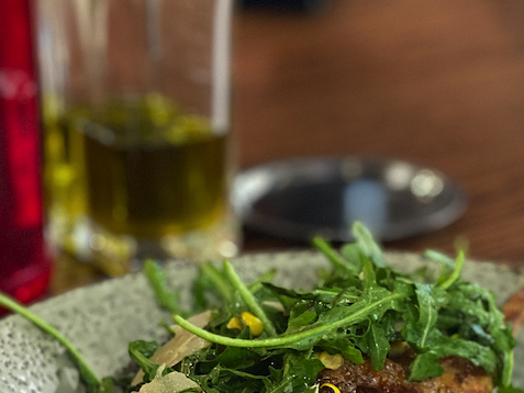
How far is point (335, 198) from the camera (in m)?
0.410
